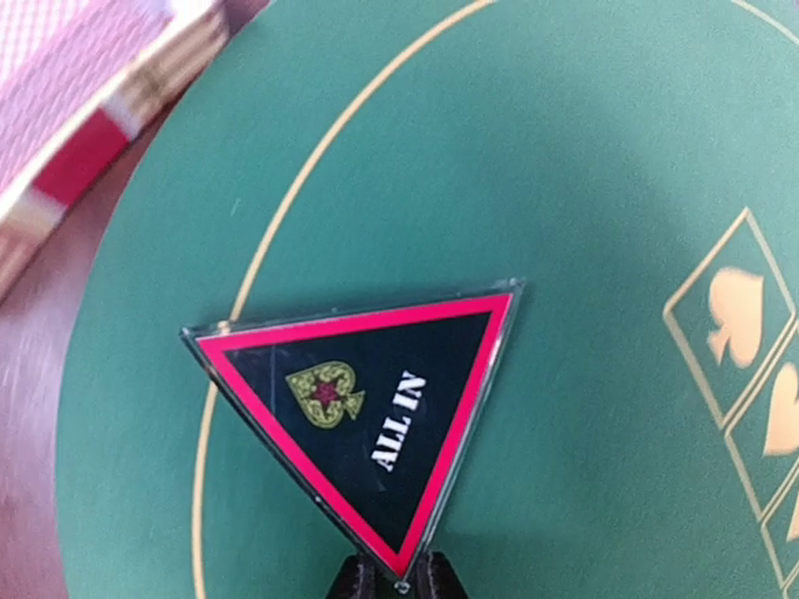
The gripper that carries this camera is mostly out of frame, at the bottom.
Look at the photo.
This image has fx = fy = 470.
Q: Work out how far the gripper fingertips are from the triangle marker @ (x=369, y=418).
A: I estimate 0.037 m.
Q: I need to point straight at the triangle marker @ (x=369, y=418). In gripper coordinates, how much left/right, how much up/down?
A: It's 0.005 m left and 0.034 m up.
